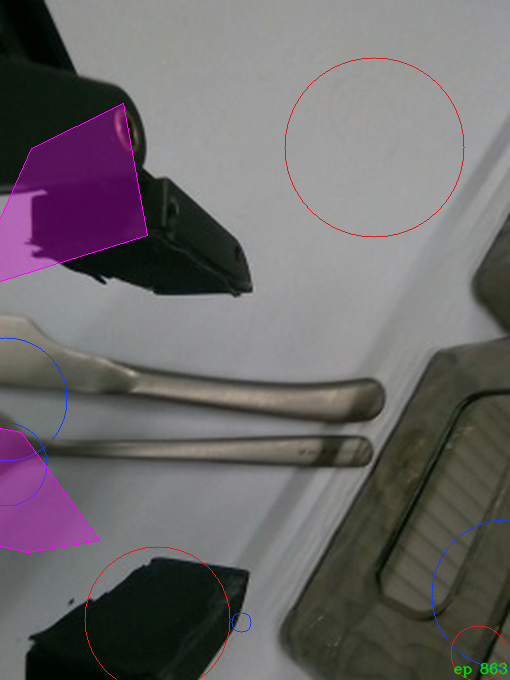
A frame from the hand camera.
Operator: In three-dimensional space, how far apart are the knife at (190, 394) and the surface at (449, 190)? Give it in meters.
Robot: Estimated: 0.167 metres.
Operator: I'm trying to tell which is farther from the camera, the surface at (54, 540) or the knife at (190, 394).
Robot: The farther one is the knife at (190, 394).
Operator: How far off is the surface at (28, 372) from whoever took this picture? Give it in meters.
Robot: It's about 0.141 metres away.
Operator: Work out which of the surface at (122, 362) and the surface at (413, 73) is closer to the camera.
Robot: The surface at (122, 362) is closer.
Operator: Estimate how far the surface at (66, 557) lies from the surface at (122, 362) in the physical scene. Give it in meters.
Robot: Around 0.064 metres.
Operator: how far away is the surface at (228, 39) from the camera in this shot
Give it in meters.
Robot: Roughly 0.194 metres.
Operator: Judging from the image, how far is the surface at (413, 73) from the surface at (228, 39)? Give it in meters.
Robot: Roughly 0.098 metres in a straight line.
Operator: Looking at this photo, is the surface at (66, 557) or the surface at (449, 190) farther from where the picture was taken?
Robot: Looks like the surface at (449, 190).
